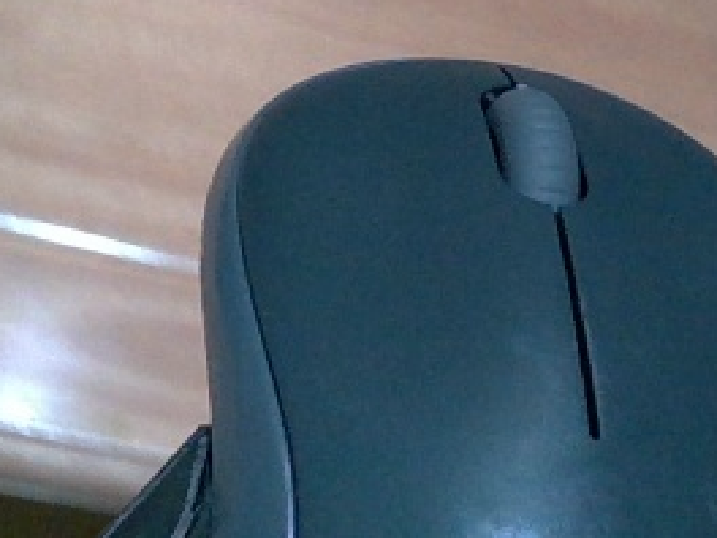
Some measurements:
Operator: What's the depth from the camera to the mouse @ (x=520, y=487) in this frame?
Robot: around 7.9 centimetres
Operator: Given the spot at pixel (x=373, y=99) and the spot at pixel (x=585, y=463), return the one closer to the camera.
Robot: the spot at pixel (x=585, y=463)
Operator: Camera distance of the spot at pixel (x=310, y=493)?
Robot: around 7.9 centimetres
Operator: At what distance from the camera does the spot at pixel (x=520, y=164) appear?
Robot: around 9.9 centimetres
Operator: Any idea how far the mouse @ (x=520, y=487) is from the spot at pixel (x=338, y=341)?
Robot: around 1.8 centimetres
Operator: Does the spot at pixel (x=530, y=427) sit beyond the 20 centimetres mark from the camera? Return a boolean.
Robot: false
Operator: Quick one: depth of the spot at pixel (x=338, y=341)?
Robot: around 8.7 centimetres
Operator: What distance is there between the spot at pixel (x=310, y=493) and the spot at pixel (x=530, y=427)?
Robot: around 1.7 centimetres
